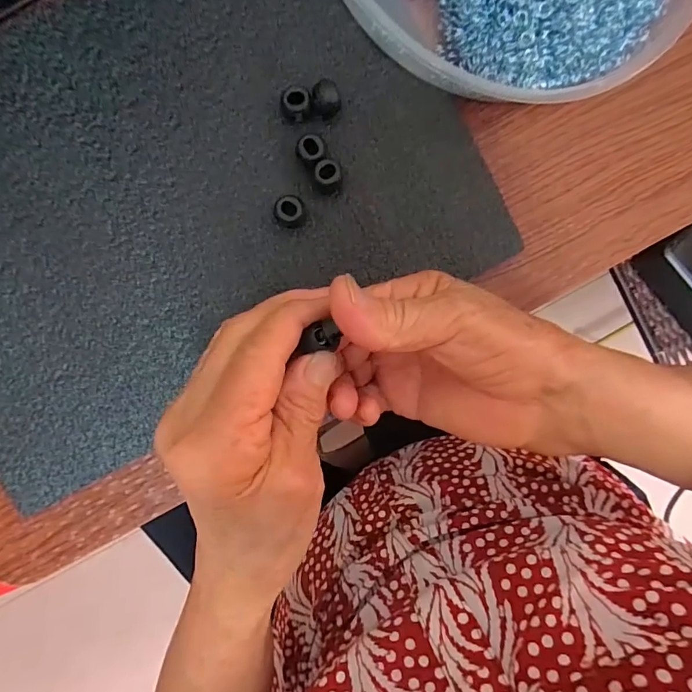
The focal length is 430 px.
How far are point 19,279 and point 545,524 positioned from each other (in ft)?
1.100

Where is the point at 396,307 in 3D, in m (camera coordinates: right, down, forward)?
(0.020, -0.016, 0.174)

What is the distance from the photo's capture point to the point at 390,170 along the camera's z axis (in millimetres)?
253

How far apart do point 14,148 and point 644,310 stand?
582mm

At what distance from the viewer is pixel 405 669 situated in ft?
0.679

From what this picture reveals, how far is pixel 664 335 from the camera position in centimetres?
48.8

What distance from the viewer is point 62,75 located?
0.245 metres

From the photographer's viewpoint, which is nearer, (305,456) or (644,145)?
(305,456)

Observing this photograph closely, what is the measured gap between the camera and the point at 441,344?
176mm

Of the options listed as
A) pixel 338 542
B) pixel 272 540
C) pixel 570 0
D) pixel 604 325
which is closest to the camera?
pixel 272 540

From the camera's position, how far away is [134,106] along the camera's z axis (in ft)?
0.811

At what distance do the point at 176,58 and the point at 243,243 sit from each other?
0.111 m

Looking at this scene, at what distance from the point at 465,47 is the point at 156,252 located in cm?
21.1

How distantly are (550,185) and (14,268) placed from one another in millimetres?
324

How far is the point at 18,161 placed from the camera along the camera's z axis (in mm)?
245

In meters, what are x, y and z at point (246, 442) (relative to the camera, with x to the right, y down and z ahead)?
(-0.033, 0.032, 0.143)

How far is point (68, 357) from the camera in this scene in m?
0.250

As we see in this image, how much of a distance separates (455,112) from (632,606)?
10.41 inches

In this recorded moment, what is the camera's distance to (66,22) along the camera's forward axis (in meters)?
0.243

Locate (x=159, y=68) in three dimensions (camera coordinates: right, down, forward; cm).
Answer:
(-10.7, -15.8, 24.6)

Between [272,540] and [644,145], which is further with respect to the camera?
[644,145]

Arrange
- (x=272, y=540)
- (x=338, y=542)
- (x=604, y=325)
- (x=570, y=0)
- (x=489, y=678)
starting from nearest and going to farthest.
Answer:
(x=272, y=540)
(x=489, y=678)
(x=570, y=0)
(x=338, y=542)
(x=604, y=325)

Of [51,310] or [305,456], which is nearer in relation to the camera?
[305,456]
